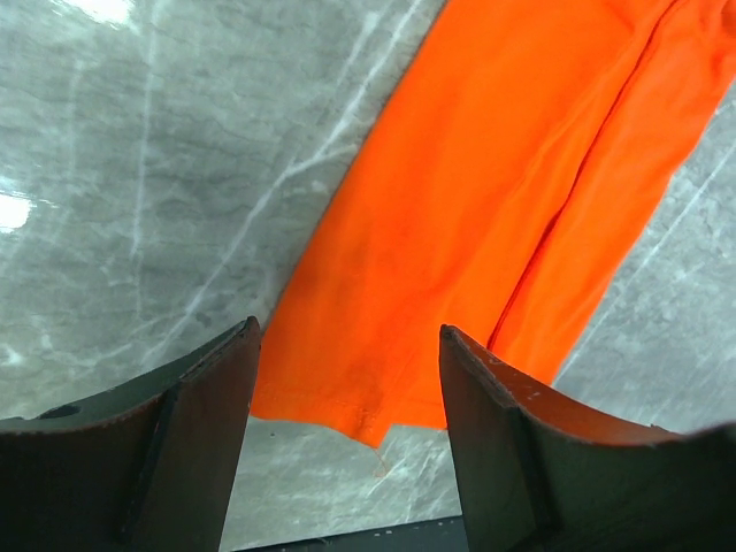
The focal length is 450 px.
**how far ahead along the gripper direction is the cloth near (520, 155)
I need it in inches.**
5.3 inches

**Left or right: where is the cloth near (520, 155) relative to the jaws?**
right

